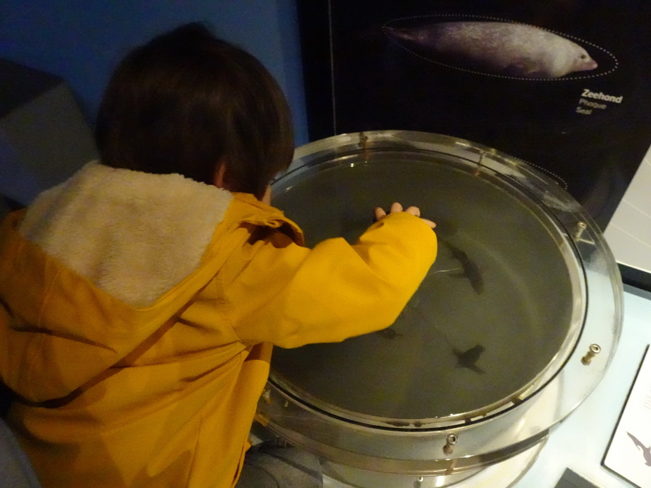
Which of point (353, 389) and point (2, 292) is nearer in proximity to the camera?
point (2, 292)

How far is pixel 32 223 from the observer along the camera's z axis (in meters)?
0.47

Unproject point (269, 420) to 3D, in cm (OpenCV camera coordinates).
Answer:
(-7, 22, 62)

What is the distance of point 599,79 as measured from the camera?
0.71 metres

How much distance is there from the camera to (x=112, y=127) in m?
0.51

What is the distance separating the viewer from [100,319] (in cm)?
42

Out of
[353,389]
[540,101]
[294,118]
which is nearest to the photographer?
[353,389]

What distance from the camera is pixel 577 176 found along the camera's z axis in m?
0.84

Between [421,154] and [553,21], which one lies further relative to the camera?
[421,154]

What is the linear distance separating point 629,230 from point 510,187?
23cm

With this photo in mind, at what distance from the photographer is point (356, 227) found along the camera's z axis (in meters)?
0.82

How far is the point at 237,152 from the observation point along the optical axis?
0.52 metres

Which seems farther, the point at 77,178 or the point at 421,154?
the point at 421,154

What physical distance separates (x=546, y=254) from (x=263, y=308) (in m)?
0.49

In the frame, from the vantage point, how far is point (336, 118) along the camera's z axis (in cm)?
102

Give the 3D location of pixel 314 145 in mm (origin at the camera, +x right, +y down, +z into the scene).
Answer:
(-19, -172, 872)

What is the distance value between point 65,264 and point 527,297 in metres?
0.60

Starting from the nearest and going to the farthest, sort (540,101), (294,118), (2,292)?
(2,292)
(540,101)
(294,118)

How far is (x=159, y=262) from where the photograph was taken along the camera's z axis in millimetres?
432

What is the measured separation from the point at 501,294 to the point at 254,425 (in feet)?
1.38

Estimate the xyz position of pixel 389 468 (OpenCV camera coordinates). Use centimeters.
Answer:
(7, 26, 58)

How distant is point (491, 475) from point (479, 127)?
55cm

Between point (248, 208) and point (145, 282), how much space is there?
126 mm
